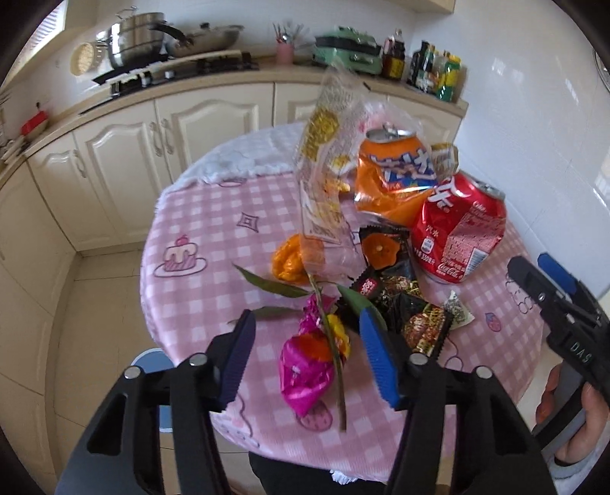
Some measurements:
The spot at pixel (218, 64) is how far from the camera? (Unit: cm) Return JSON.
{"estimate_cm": 67.6}

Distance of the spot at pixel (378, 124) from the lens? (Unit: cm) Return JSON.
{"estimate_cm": 22.7}

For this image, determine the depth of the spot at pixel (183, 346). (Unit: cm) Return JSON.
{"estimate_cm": 14.9}

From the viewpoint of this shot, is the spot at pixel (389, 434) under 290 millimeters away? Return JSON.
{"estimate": true}

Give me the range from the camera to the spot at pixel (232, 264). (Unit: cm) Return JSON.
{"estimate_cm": 20.1}

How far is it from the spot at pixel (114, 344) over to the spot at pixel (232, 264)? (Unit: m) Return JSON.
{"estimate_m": 1.001}

